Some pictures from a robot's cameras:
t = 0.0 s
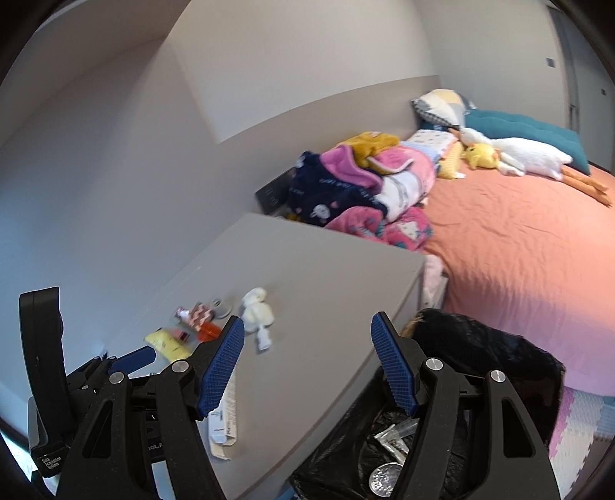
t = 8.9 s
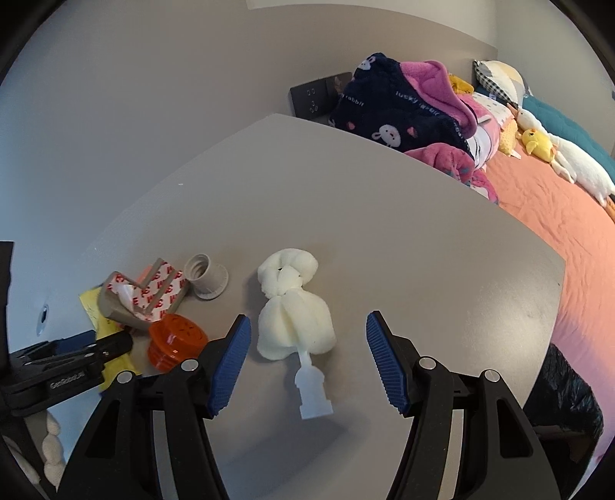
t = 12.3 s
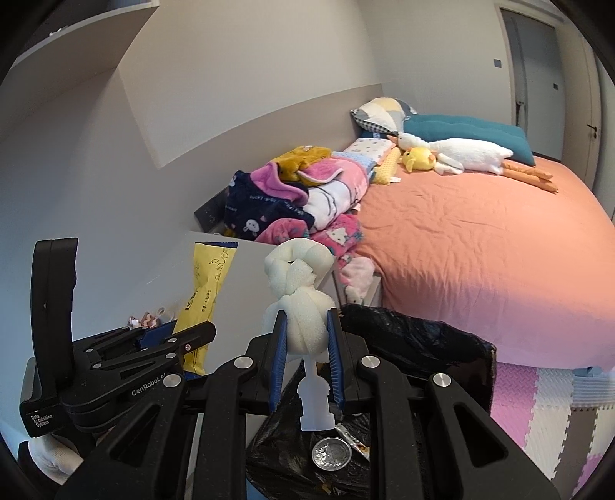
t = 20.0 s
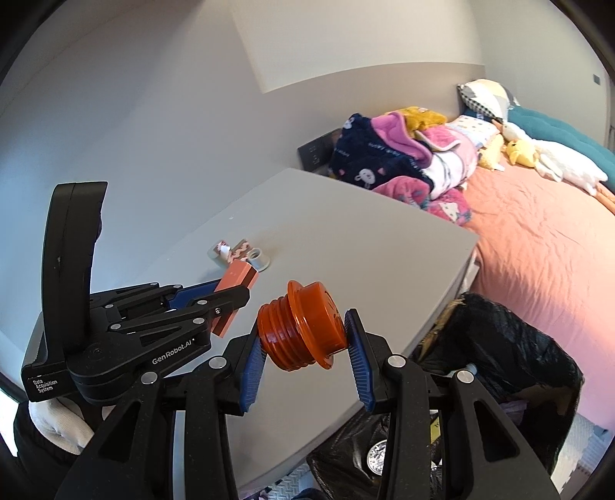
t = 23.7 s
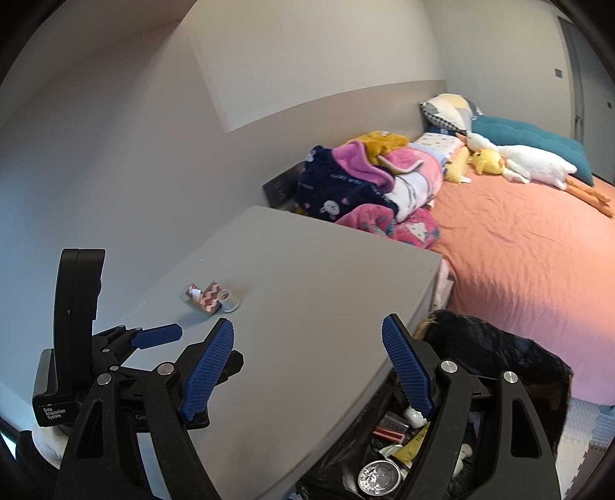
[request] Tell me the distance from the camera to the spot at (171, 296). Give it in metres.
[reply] approximately 0.437 meters
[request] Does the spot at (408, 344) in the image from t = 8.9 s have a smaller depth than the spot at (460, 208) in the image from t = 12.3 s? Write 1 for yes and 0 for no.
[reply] 1
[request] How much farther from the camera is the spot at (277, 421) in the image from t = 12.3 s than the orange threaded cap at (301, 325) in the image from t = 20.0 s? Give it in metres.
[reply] 0.218 meters
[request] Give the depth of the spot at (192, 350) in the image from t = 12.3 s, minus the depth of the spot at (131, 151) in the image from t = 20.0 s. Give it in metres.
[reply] -0.188 meters
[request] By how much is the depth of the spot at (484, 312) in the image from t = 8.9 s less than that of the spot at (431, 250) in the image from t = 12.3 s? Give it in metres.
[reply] 0.623 meters
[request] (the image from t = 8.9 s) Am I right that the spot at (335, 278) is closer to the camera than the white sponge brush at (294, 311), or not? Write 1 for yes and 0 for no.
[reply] 0
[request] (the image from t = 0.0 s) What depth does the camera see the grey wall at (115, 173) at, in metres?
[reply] approximately 0.363 meters
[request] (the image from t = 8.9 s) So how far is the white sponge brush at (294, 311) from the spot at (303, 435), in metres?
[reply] approximately 0.079 meters
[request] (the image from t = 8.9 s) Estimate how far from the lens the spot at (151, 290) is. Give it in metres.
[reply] approximately 0.159 meters
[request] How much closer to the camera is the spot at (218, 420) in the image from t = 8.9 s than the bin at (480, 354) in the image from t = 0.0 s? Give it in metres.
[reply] 0.184 meters
